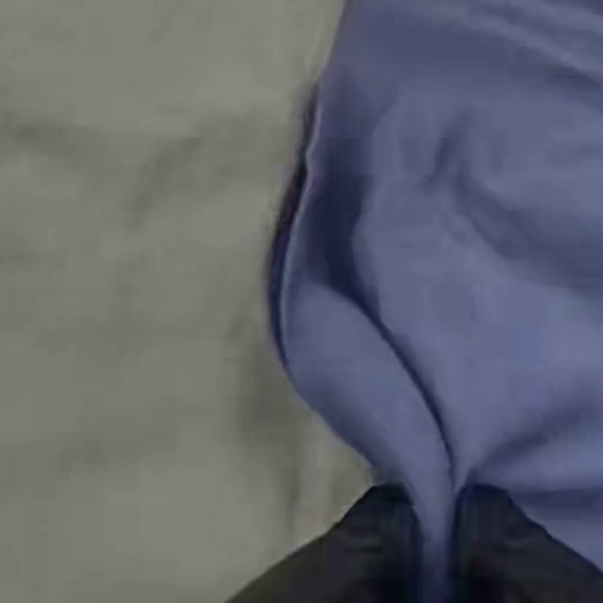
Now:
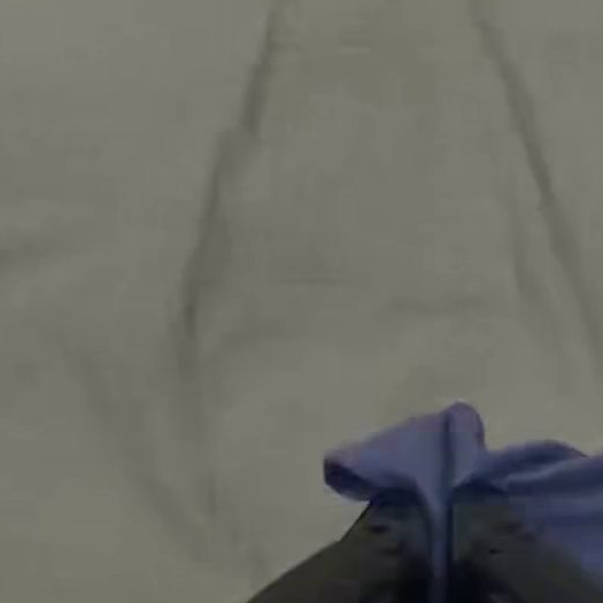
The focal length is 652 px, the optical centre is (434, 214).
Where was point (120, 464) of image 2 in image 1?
[246, 15]
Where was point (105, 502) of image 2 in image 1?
[229, 34]
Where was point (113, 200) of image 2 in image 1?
out of view
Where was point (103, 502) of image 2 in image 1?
[228, 33]
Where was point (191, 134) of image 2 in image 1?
out of view
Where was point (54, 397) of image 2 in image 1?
out of view
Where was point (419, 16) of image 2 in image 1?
out of view
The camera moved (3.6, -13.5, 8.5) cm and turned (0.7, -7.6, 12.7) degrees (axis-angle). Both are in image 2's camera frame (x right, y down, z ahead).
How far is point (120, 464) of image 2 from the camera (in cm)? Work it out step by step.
Match in image 1: (246, 15)
Lens distortion: too large to triangulate
Estimated depth ≈ 16.9 cm
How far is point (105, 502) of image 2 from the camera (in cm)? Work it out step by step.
Match in image 1: (229, 34)
Lens distortion: too large to triangulate
Estimated depth ≈ 16.3 cm
